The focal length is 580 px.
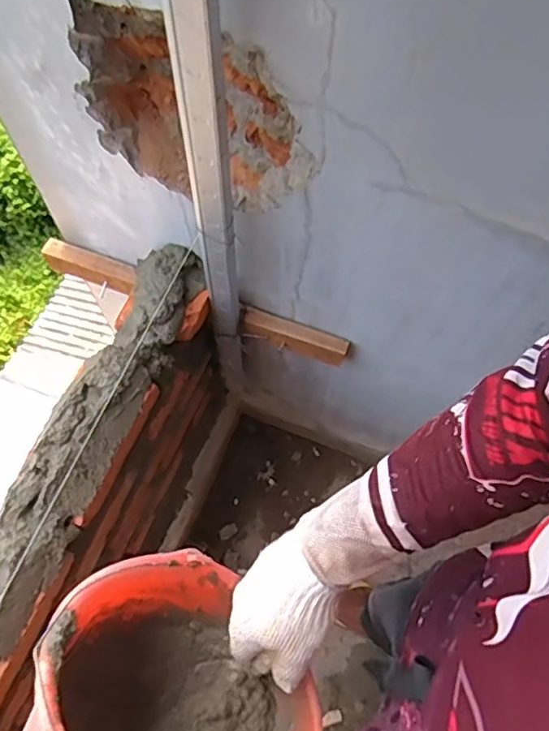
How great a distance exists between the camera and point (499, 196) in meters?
0.533

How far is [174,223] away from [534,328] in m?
0.486

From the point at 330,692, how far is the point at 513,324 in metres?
0.955

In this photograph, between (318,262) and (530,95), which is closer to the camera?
(530,95)

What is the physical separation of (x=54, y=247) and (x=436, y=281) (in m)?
0.621

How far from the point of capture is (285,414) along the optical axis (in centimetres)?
139.2

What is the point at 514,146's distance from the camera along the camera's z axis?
0.486m

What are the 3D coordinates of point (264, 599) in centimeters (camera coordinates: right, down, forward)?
(-0.8, 18.7, 47.8)

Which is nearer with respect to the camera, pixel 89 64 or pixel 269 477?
pixel 89 64

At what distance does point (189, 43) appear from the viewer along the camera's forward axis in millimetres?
439

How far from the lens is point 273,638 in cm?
46.6

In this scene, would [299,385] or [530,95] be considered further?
[299,385]

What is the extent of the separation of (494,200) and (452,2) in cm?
19.5

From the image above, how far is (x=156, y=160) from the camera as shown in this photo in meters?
0.713

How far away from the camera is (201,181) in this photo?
59.4 centimetres

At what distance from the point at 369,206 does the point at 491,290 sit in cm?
18.5

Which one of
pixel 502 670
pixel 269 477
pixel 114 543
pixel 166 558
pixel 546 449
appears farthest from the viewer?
pixel 269 477

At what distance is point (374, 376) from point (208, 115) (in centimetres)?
57.8

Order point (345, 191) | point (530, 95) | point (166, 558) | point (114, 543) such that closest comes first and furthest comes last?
point (530, 95) < point (166, 558) < point (345, 191) < point (114, 543)

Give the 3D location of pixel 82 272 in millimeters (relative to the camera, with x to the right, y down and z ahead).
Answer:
(-318, -156, 974)

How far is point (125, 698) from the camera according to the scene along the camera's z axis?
0.565 metres

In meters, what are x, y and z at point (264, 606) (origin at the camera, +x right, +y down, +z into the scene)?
(-0.008, 0.191, 0.475)

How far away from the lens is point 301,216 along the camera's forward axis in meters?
0.662
